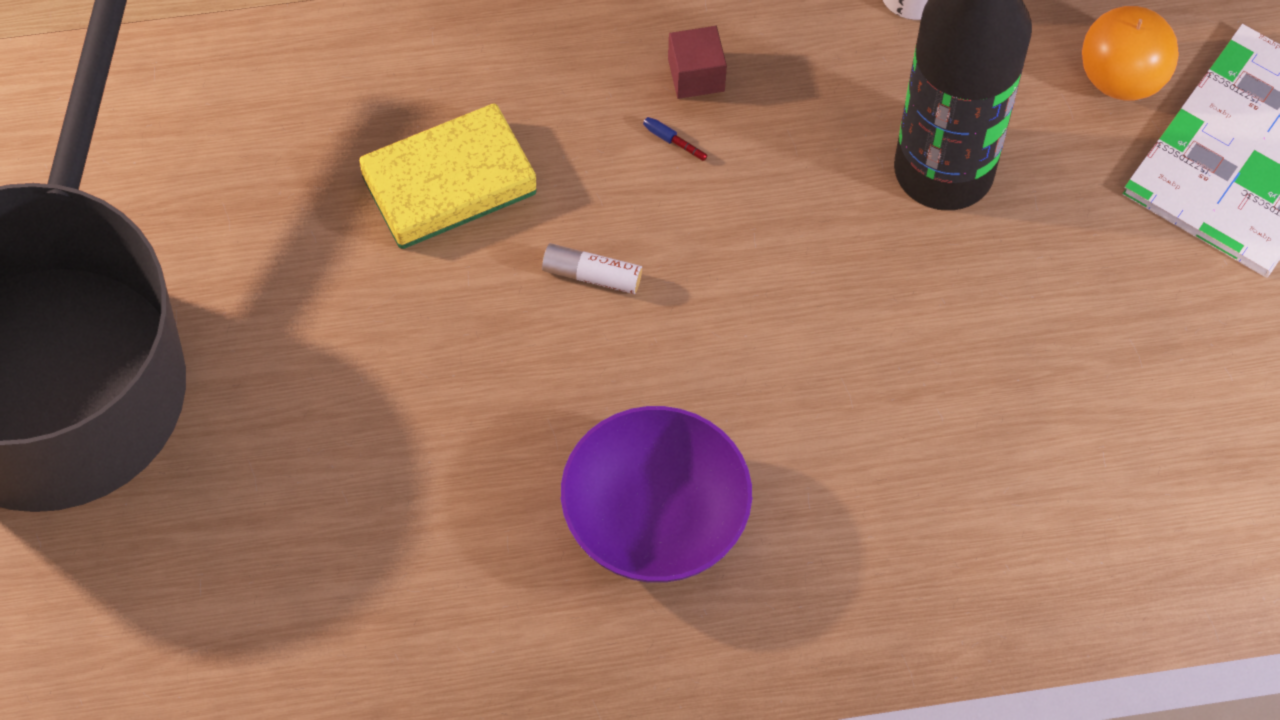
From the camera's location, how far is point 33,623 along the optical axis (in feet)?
5.796

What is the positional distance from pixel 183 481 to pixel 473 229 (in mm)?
284

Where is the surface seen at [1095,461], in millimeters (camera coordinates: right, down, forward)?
(321, 72, 1833)

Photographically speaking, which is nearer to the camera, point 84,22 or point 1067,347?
point 1067,347

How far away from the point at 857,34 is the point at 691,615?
0.496 metres

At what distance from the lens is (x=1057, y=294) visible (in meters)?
1.894

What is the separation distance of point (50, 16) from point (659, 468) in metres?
1.196

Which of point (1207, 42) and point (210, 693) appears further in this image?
point (1207, 42)

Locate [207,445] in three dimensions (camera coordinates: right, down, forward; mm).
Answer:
(-304, 60, 1829)

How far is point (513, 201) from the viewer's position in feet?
6.294

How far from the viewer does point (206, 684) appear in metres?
1.748

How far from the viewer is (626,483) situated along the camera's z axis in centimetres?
181.6

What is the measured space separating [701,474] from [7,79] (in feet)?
2.023

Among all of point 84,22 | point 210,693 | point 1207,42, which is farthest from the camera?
point 84,22

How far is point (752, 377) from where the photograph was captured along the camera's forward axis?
1859 millimetres

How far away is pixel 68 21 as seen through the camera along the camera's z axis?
2733 millimetres

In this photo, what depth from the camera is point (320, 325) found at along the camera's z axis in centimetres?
187.4

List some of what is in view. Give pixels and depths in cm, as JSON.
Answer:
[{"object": "cube", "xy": [697, 62], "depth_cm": 193.8}, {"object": "bowl", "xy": [656, 494], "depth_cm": 181.2}]
